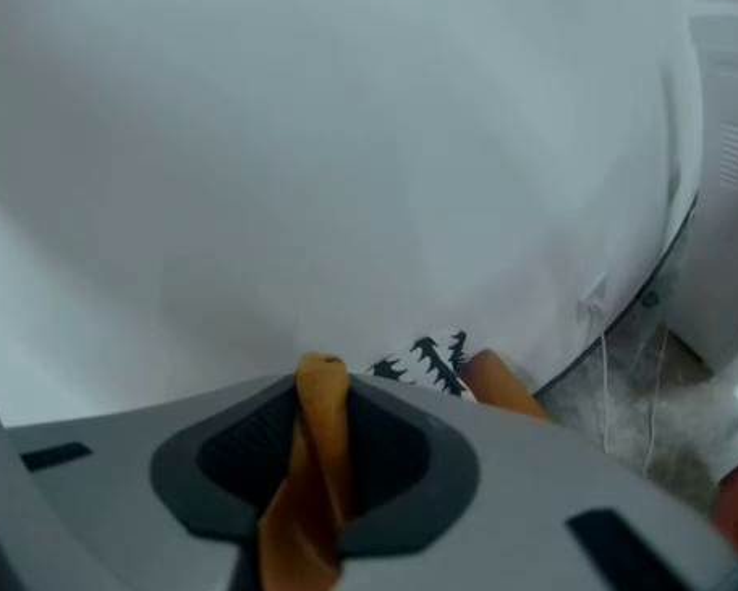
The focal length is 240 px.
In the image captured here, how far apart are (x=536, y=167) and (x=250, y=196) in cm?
31.2

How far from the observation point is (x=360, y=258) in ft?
0.800

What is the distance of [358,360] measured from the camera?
33.2cm

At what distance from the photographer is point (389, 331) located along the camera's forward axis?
0.316 meters

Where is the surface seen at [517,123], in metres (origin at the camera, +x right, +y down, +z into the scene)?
(0.164, -0.169, 0.207)

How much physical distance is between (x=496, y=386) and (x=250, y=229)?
39.4cm

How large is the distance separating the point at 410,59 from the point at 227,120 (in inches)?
6.34

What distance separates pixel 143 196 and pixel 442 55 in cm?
29.6

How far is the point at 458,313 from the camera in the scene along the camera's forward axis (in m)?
0.335

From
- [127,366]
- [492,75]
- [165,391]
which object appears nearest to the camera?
[492,75]

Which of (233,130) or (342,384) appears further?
(233,130)

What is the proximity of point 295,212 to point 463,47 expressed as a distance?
21.9 centimetres

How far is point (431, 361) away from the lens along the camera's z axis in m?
0.318

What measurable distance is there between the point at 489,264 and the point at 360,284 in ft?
0.550

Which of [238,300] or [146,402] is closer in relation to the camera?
[238,300]

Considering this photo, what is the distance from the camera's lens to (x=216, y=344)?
257 mm

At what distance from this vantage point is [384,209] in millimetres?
221

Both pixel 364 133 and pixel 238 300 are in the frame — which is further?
pixel 238 300

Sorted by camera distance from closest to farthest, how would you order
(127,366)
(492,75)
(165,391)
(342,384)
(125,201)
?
(342,384)
(125,201)
(492,75)
(127,366)
(165,391)

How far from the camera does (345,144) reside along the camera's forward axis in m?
0.178

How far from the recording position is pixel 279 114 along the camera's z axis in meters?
0.149

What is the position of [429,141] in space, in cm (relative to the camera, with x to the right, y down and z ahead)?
(6.0, -13.5, 19.6)

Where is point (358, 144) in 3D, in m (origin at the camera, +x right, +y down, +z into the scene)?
(-0.005, -0.125, 0.181)
